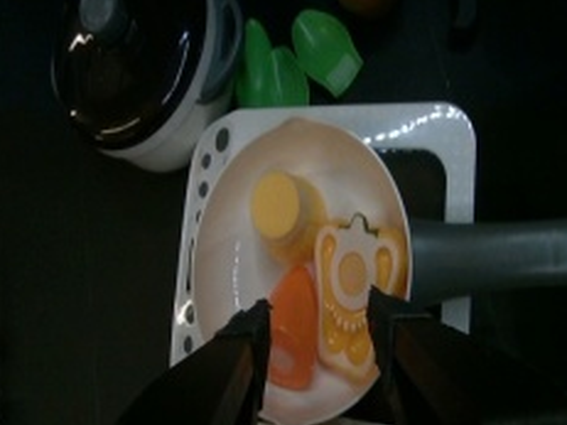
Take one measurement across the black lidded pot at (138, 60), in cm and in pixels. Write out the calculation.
Actual size ≈ 11.5 cm
Opposite edges: (59, 36), (230, 79)
Apparent size = √((230 - 59)² + (79 - 36)²) = 176 px
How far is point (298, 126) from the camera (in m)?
0.204
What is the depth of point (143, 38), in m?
0.229
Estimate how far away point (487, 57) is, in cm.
23.7
